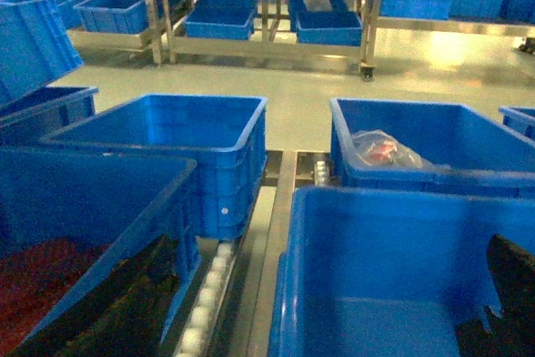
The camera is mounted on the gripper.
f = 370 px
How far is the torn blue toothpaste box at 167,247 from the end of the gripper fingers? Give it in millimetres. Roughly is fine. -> No torn blue toothpaste box in view, so I can't say.
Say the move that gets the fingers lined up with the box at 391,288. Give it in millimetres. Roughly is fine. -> About 112 mm right and 309 mm down.
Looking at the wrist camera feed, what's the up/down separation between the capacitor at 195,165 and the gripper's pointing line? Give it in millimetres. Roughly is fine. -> I don't see a capacitor.
